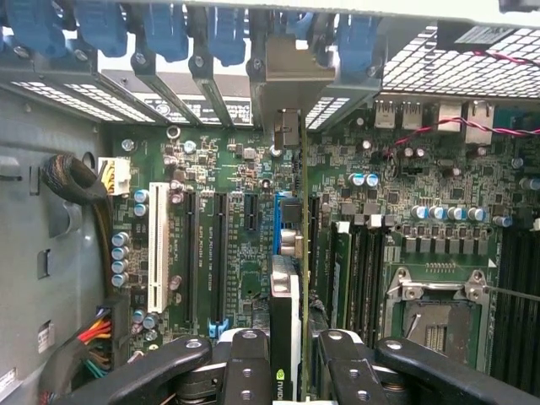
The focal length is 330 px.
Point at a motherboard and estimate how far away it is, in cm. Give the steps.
Position in the image: (409, 215)
Edge pixels: (113, 219), (501, 242)
Apparent size = sqrt((501 - 113)^2 + (242 - 219)^2) = 389 px
True size ≈ 27.3 cm
Depth = focal length * true size / apparent size = 330 * 27.3 / 389 = 23.2 cm
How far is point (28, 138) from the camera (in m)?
0.153
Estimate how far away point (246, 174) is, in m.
0.226
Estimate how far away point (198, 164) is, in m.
0.226
